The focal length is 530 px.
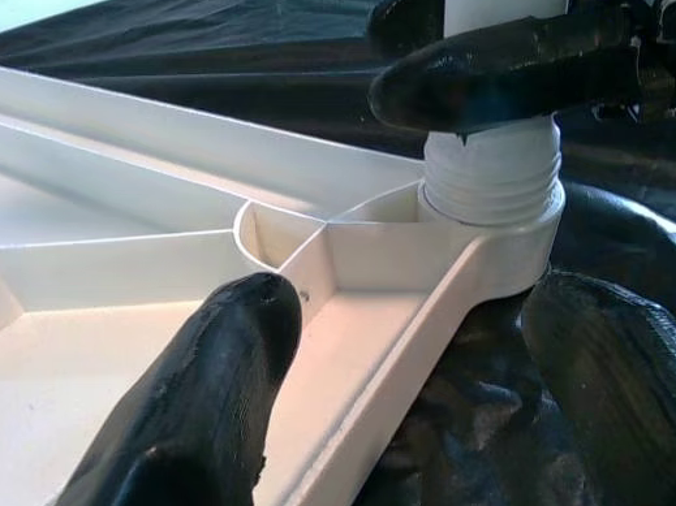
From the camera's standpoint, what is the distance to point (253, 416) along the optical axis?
0.248 ft

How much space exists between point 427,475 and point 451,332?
0.04 metres

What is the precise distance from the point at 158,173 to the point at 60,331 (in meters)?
0.07

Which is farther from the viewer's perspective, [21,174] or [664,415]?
[21,174]

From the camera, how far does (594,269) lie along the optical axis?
201 millimetres

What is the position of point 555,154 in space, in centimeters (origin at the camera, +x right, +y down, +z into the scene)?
(7.0, -3.2, 16.6)

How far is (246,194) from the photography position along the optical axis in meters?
0.25

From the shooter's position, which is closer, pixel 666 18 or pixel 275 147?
pixel 666 18

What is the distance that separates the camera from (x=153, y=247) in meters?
0.19

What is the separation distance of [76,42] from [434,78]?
53.1cm

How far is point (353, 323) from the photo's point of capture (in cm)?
18.0

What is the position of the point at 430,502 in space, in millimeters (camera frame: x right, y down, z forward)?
(25, 68, 142)

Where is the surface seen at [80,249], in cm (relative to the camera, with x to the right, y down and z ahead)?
(-9.2, -0.1, 19.6)

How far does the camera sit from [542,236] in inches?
6.92

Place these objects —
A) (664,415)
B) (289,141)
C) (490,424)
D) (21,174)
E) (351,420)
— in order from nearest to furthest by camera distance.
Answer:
(664,415) → (351,420) → (490,424) → (289,141) → (21,174)

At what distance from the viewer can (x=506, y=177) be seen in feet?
0.53

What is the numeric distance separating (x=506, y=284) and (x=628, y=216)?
0.08 meters

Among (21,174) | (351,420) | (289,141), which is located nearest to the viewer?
(351,420)

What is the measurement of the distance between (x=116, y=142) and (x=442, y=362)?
214 millimetres

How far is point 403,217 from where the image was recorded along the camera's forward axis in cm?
18.9

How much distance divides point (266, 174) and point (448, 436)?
0.14m

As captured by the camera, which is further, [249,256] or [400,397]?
[249,256]

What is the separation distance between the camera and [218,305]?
0.08m
